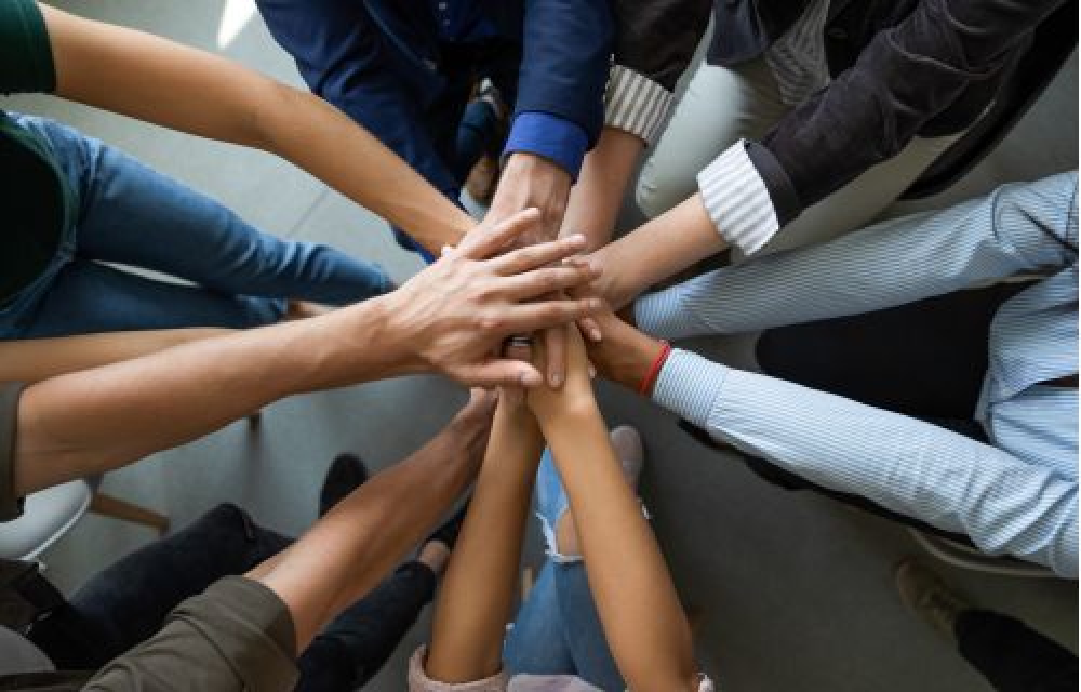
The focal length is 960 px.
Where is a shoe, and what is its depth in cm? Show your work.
Location: (928, 595)
Endpoints: (898, 565), (956, 621)
Span in the image = √((956 - 898)² + (621 - 565)²) = 81 px
Real span ≈ 17.0 cm
Depth = focal length · real span / span in the image = 960 · 17.0 / 81 = 201.5 cm
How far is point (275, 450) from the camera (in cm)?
245.1
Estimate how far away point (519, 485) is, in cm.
158.6
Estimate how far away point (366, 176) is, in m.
1.637
